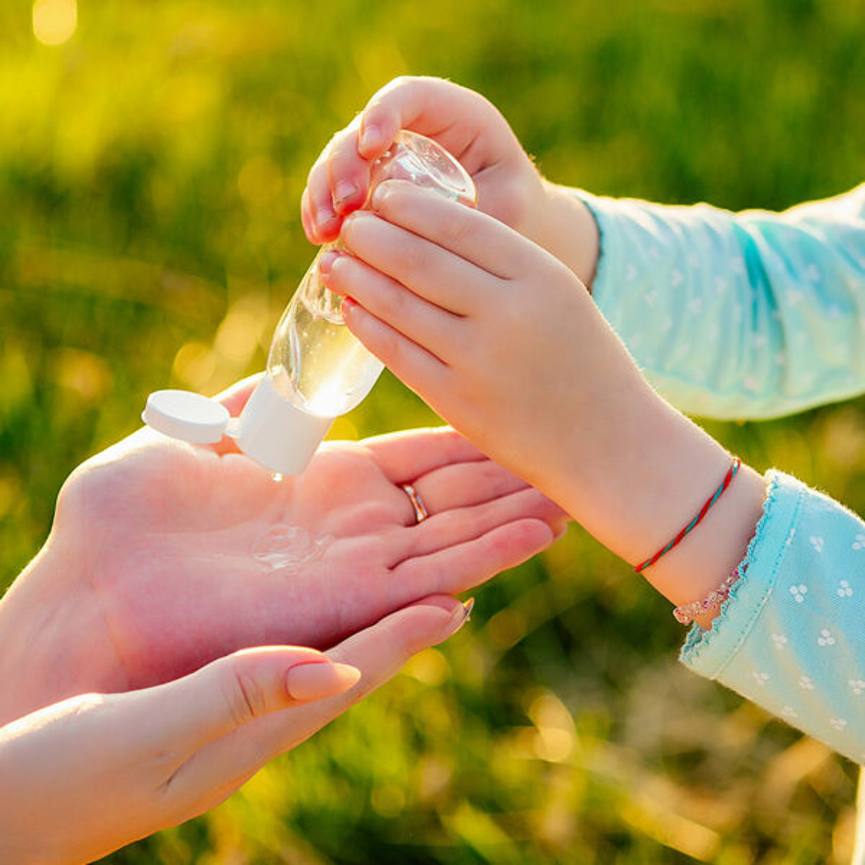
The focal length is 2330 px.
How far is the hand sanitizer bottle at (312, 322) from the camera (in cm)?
70.4
